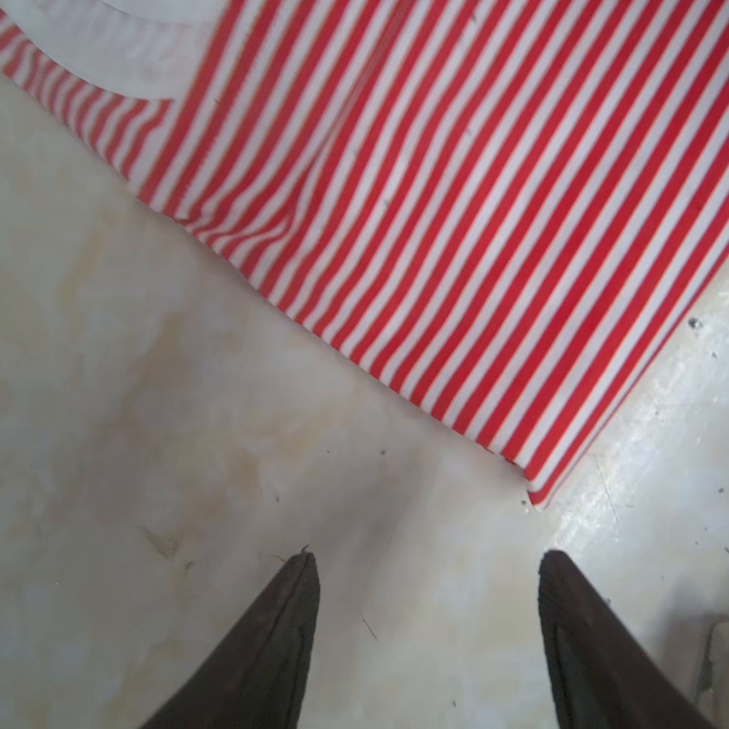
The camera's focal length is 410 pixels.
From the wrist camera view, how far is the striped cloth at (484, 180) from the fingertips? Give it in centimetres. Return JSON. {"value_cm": 13.2}
